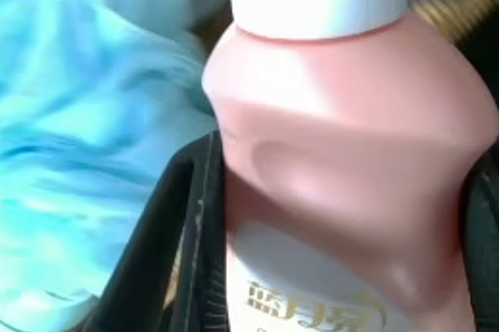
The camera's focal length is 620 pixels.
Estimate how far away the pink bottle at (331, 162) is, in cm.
10.5
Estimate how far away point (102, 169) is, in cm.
20.7
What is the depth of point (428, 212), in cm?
10.3
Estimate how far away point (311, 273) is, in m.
0.11
